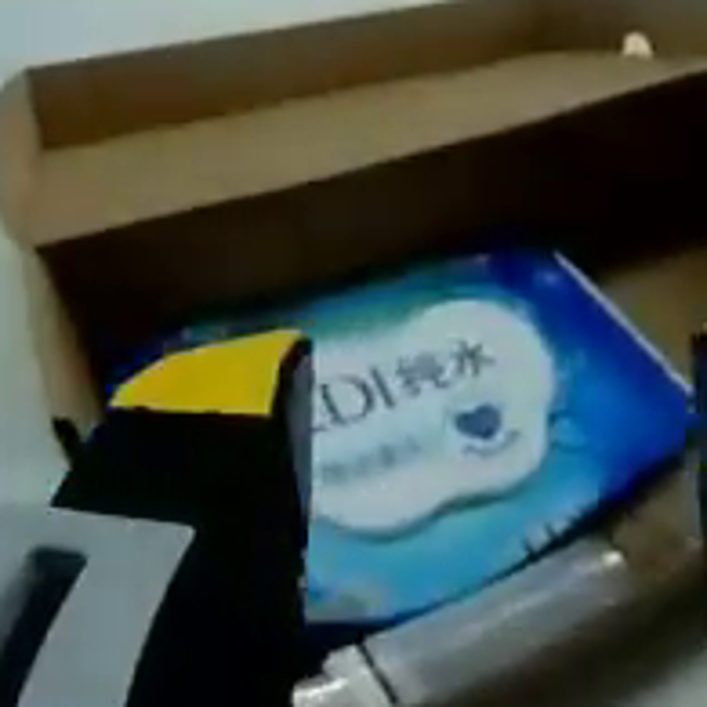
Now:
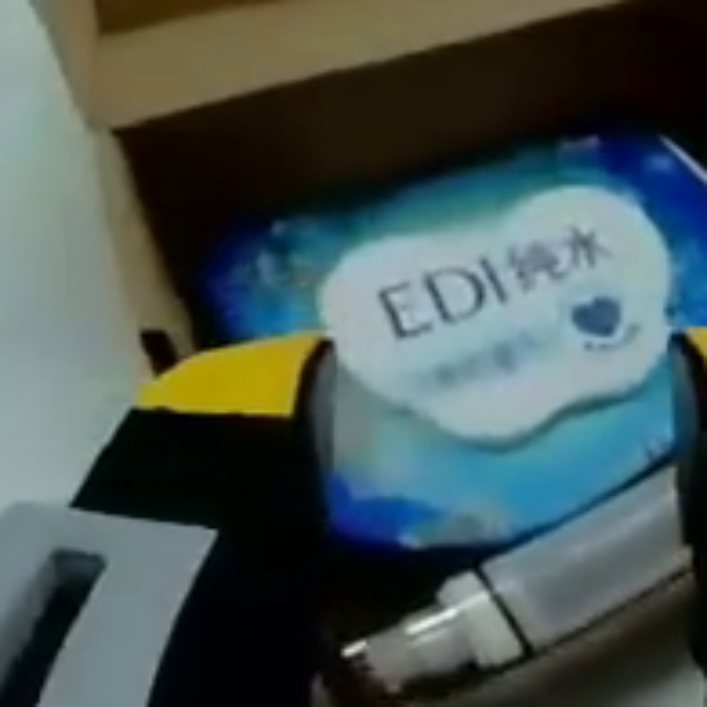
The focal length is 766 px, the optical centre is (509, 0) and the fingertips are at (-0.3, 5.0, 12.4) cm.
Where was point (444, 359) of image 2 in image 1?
[335, 457]
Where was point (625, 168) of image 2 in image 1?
[516, 283]
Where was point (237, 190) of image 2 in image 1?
[153, 301]
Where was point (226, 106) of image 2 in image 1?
[143, 226]
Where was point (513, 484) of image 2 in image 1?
[393, 570]
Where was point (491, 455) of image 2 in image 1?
[374, 543]
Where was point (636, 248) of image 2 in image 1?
[521, 358]
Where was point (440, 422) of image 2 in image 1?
[328, 513]
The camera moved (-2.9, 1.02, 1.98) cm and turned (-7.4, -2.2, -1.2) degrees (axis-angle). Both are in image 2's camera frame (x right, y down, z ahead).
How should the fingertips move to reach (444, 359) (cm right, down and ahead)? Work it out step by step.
In image 1: (335, 457)
Lens distortion: too large to triangulate
Depth by eye ≈ 19.2 cm
Right of the camera ≈ -1.8 cm
Down from the camera ≈ 9.8 cm
From the fingertips = (right, down, depth) - fingertips = (-1.8, 9.8, 19.2) - (-0.3, 5.0, 12.4) = (-1.5, 4.8, 6.8) cm
Between the fingers? no
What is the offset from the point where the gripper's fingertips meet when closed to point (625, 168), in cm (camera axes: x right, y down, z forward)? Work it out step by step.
In image 1: (516, 283)
Lens distortion: small
With the camera's turn undone = (516, 283) rotated by (7.4, 2.2, 1.2) degrees = (540, 176)
Disparity in x = 540 - 625 = -85 px
Pixels from centre = 540 - 509 = 31 px
Depth = (focal length * move right - pixels from centre * move ahead) / disparity = (766 * (-2.9) - 31 * 1.98) / (-85) = (-2221.4 - 61.38) / (-85) = -2282.78 / (-85) = 26.9 cm
Right of the camera = (x - centre x) * depth / focal length = (625 - 509) * 26.9 / 766 = 4.1 cm
Down from the camera = (y - centre y) * depth / focal length = (168 - 0) * 26.9 / 766 = 5.9 cm
From the fingertips = (right, down, depth) - fingertips = (4.1, 5.9, 26.9) - (-0.3, 5.0, 12.4) = (4.4, 0.9, 14.5) cm
Between the fingers? no
